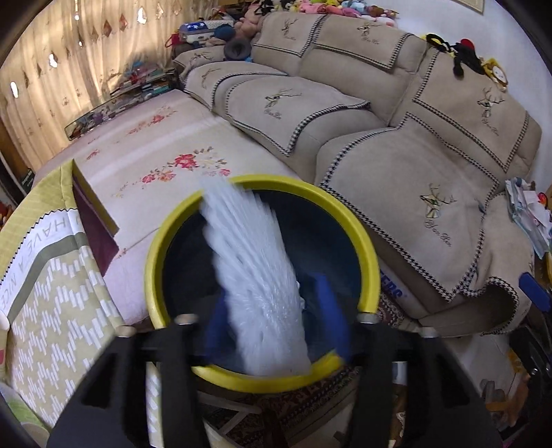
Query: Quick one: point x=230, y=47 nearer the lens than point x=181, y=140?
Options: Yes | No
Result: No
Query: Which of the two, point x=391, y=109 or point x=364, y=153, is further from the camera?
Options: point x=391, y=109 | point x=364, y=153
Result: point x=391, y=109
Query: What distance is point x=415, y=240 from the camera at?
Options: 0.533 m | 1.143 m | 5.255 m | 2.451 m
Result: 0.533 m
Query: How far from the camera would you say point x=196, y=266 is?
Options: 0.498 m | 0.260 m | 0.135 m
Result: 0.260 m
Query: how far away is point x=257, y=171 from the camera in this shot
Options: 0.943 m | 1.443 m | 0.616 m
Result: 0.943 m
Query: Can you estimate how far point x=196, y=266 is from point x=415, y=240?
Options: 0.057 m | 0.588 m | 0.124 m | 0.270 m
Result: 0.588 m
